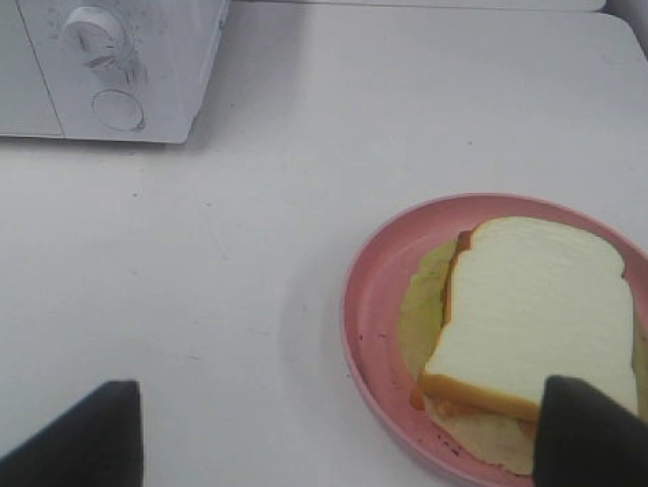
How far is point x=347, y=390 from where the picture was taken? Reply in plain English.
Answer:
Measured from the camera, point x=347, y=390 is 40.1 centimeters away.
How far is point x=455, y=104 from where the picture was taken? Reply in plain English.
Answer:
Measured from the camera, point x=455, y=104 is 58.9 centimeters away.
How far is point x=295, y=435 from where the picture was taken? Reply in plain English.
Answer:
Measured from the camera, point x=295, y=435 is 38.2 centimeters away.
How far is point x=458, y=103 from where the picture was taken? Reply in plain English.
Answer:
Measured from the camera, point x=458, y=103 is 59.0 centimeters away.
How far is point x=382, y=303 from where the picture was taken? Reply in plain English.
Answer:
Measured from the camera, point x=382, y=303 is 43.4 centimeters away.
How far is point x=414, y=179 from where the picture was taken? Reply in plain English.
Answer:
Measured from the camera, point x=414, y=179 is 52.5 centimeters away.
